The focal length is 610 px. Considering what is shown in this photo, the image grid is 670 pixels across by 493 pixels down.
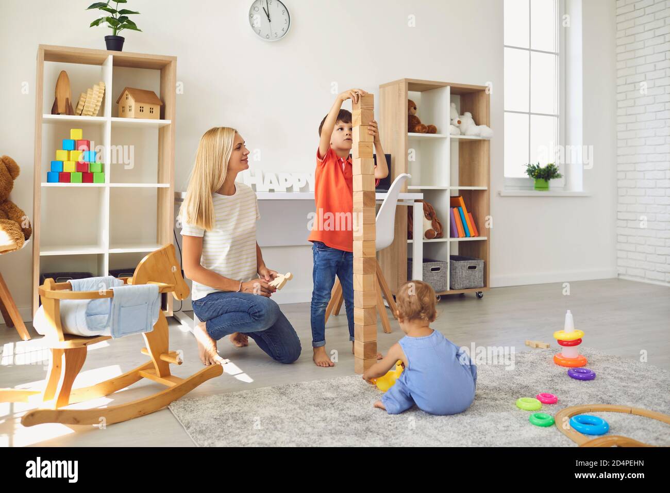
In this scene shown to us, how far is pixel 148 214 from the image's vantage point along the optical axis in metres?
3.51

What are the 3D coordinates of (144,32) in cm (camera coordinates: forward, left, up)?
(342, 108, 121)

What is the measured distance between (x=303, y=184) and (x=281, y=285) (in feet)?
5.22

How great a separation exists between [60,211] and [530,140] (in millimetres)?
3499

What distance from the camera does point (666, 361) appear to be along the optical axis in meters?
2.43

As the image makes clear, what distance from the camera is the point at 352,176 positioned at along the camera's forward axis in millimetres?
2375

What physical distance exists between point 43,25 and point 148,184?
40.5 inches

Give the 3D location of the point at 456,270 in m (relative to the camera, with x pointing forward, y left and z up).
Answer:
(4.04, -0.81, -0.16)

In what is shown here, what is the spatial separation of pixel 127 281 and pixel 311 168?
6.75 ft

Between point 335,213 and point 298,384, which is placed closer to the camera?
point 298,384

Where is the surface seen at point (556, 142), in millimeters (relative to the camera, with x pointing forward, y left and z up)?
(5016, -1833, 860)

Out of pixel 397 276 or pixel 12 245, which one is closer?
pixel 12 245

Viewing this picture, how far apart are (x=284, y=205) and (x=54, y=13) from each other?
5.36 feet

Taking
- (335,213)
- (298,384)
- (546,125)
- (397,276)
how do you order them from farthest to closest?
1. (546,125)
2. (397,276)
3. (335,213)
4. (298,384)

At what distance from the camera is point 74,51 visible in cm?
297

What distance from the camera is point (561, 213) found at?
4.95m

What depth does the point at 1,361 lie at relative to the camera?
7.93 feet

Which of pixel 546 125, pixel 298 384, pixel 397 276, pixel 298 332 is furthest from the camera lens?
pixel 546 125

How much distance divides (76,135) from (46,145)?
0.80ft

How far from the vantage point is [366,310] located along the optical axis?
2.21 m

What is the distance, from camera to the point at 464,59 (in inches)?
176

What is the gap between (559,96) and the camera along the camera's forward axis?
5.02 meters

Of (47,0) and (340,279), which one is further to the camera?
(47,0)
